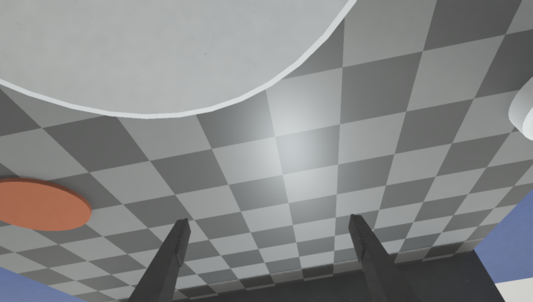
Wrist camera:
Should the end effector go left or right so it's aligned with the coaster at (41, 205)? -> Left
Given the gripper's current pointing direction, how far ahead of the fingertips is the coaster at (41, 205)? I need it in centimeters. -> Roughly 11 cm
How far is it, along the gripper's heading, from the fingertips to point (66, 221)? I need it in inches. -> Roughly 5 in
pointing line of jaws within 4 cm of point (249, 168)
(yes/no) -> No
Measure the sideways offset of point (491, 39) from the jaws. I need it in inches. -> Right: 6 in
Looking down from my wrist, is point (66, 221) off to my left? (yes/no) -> Yes
